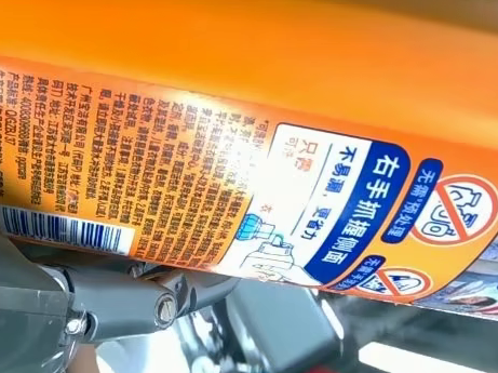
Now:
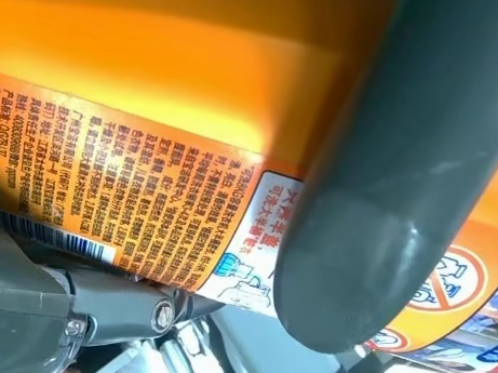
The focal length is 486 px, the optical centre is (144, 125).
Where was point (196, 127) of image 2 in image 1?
moved
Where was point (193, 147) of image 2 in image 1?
moved
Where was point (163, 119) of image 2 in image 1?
moved
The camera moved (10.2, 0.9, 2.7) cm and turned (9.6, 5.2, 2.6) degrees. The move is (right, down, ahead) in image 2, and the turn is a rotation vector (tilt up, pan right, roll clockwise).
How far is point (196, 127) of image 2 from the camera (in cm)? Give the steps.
Same point in image 1: it moved, so can't triangulate
Estimated depth ≈ 8.1 cm
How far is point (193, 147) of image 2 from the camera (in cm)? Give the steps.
Same point in image 1: it moved, so can't triangulate
Estimated depth ≈ 8.3 cm
